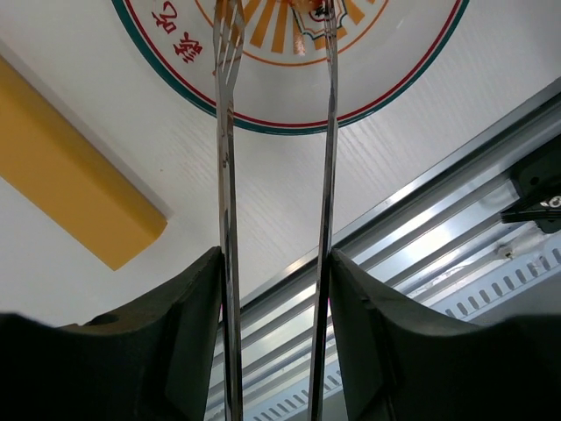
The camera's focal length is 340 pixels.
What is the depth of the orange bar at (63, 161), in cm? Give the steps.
Real span ≈ 5.3 cm
Edge pixels: (28, 198), (85, 140)
Apparent span = √((85 - 28)² + (198 - 140)²) = 81 px
Depth = focal length · real span / apparent span = 340 · 5.3 / 81 = 22.2 cm
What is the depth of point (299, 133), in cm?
21.8
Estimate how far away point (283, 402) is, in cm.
35.5
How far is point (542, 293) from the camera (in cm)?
30.3
